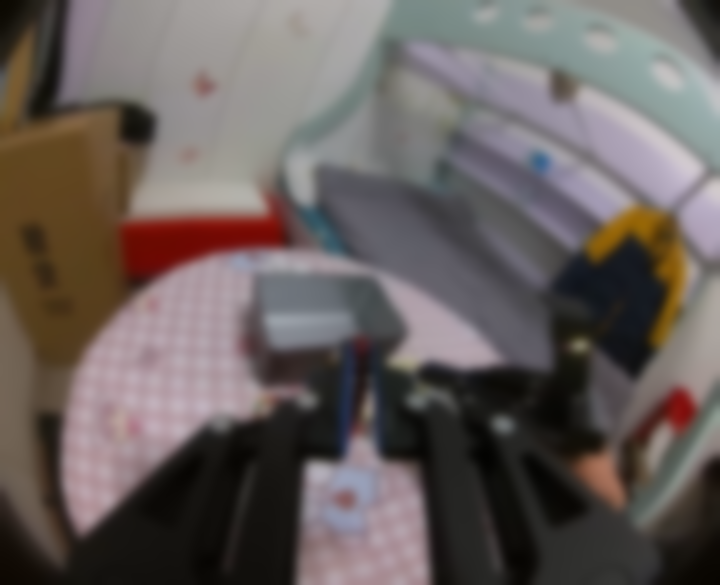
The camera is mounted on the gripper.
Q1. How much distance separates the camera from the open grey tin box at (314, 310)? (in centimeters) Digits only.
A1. 33

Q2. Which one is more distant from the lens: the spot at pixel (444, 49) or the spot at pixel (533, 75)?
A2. spot at pixel (533, 75)

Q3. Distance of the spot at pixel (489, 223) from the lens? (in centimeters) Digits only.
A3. 169

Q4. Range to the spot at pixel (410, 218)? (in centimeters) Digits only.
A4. 131

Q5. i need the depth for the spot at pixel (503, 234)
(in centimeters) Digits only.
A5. 162

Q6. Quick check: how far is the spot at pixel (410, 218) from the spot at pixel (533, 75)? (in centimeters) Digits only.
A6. 141

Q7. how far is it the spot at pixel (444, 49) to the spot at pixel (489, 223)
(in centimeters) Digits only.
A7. 115

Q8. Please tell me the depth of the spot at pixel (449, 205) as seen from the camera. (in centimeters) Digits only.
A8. 162

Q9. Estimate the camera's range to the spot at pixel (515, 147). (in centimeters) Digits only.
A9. 143

